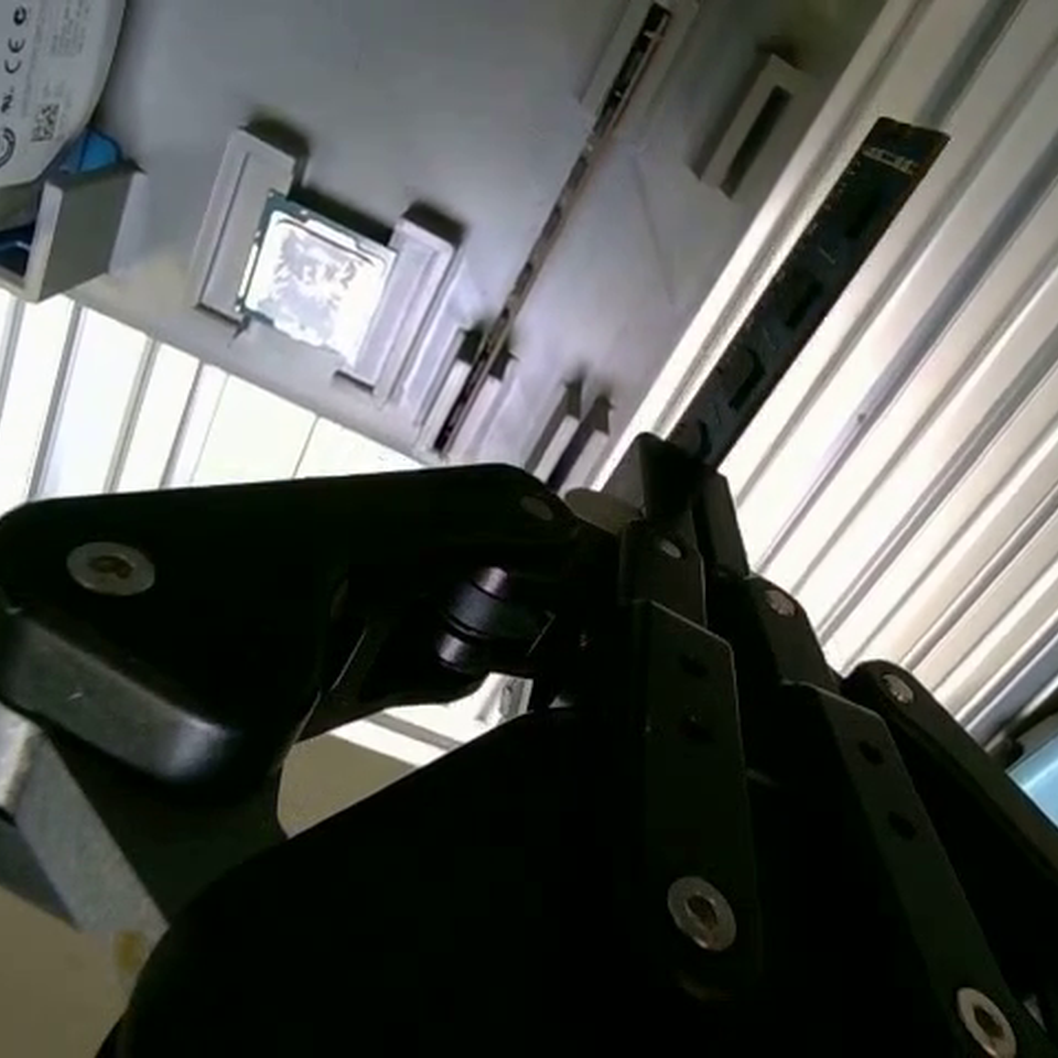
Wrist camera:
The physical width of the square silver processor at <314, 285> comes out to 1.5 inches.
